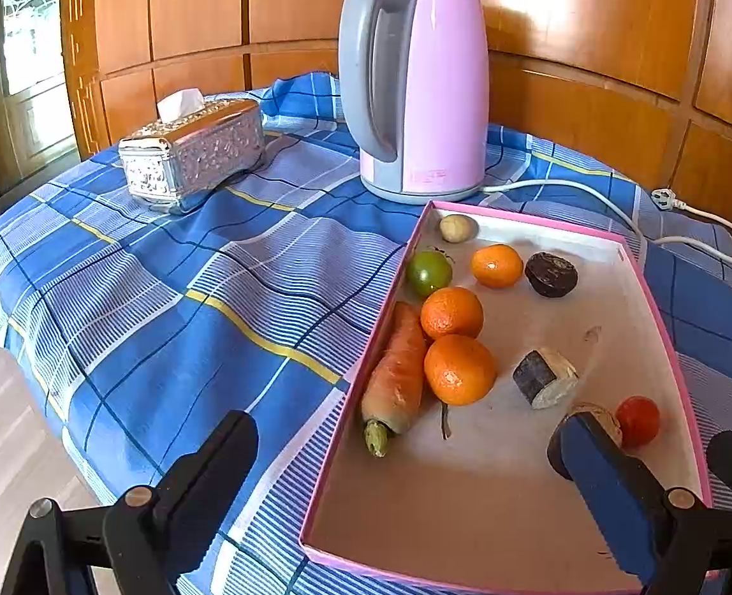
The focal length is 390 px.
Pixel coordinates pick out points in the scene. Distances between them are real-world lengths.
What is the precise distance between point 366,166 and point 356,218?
69 millimetres

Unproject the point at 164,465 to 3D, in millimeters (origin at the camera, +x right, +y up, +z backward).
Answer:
(-114, -91, -183)

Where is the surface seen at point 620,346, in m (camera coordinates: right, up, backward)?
(0.180, -0.035, -0.235)

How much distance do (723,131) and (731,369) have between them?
1.186 ft

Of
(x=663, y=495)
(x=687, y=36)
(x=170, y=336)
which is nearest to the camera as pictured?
(x=663, y=495)

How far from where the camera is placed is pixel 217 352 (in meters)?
0.238

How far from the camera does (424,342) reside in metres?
0.226

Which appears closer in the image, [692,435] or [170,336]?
[692,435]

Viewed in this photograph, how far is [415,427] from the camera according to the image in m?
0.197

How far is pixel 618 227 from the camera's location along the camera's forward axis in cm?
34.0

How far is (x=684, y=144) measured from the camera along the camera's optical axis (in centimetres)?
37.7

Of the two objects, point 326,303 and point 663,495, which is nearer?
point 663,495

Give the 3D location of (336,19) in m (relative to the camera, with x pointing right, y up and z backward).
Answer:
(-0.062, 0.464, -0.536)

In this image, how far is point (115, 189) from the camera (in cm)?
49.4

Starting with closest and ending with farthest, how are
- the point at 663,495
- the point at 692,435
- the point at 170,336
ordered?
the point at 663,495 < the point at 692,435 < the point at 170,336

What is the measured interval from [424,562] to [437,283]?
0.583 feet

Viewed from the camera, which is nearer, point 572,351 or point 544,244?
point 572,351

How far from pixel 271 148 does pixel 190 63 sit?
463mm

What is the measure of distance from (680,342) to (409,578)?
283mm

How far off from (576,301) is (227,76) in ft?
2.589

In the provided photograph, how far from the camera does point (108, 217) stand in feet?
1.402

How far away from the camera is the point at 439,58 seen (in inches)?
12.04

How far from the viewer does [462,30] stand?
295 millimetres
